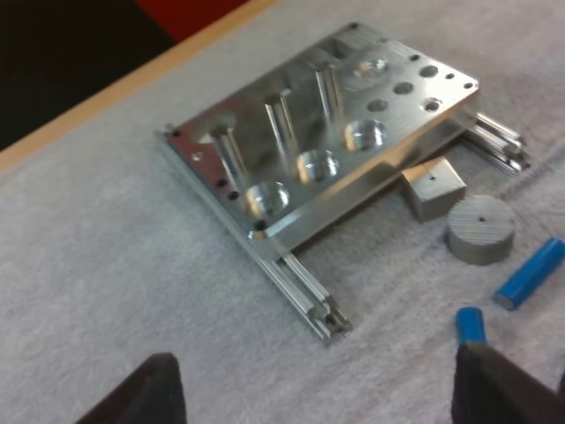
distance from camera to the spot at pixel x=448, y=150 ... 20 inches.
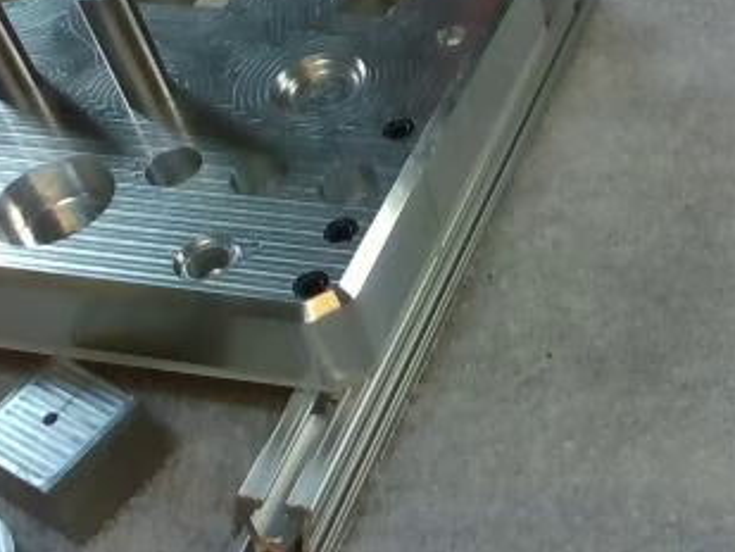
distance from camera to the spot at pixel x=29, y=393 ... 18 inches.
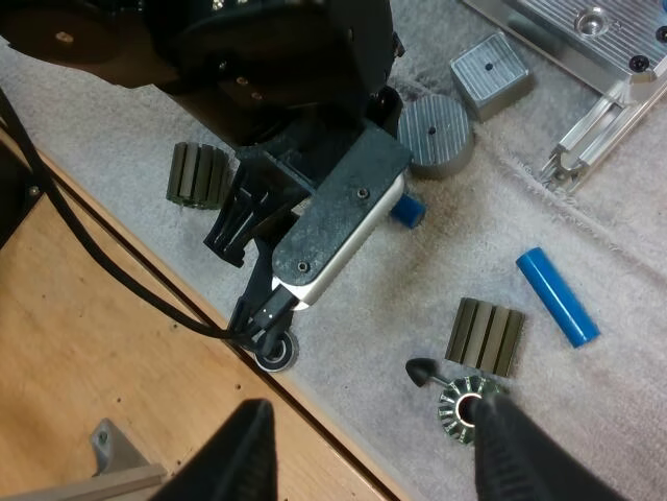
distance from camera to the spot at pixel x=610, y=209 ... 16 inches.
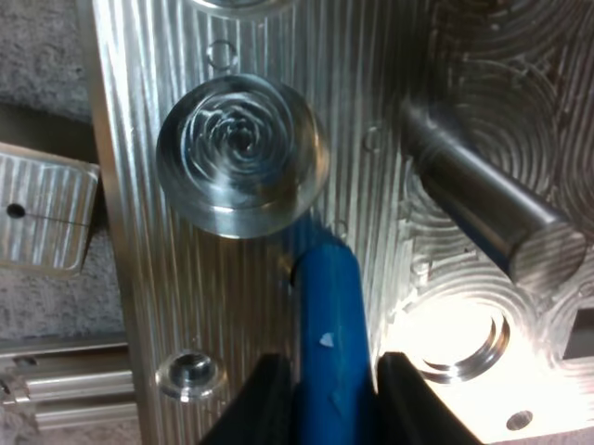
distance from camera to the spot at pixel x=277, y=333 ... 6 inches.
